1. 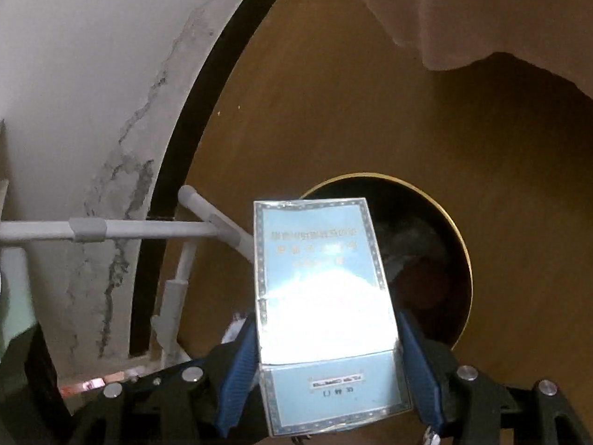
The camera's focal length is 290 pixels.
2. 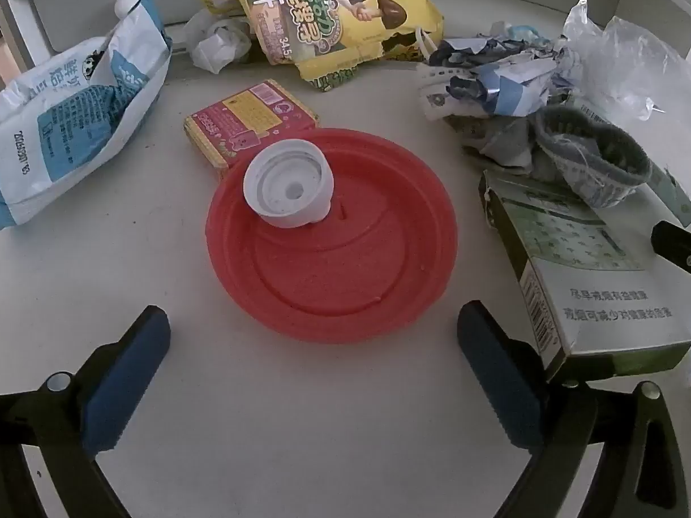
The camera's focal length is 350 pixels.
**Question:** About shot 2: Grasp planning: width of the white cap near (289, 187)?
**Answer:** about 1.3 inches

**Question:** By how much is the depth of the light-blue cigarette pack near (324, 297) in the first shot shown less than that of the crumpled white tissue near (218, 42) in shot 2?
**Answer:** 2.4 inches

